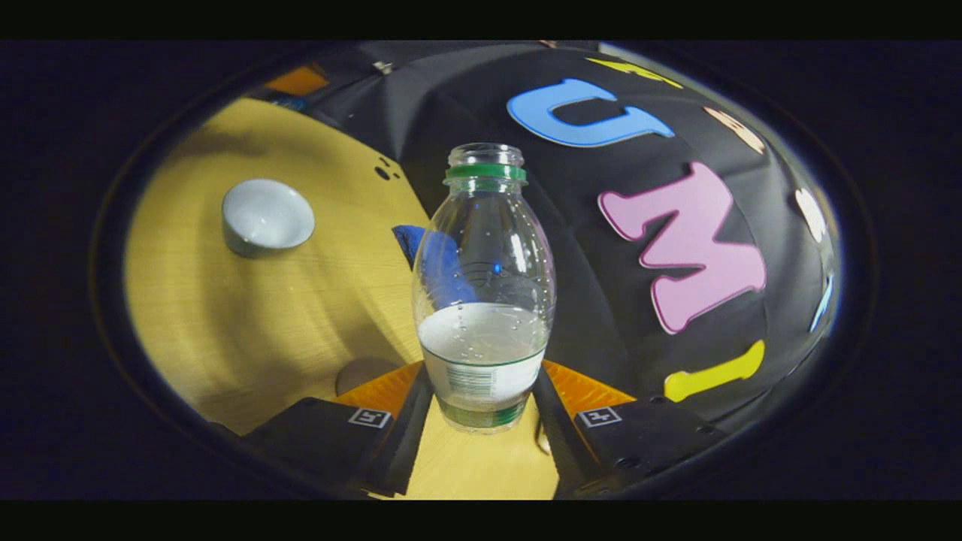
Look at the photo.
> Can I get the width of the bottle?
A: 0.06 m
B: 0.10 m
A: 0.06 m
> Range to the bottle?
A: 0.01 m
B: 0.09 m
C: 0.02 m
D: 0.05 m
B: 0.09 m
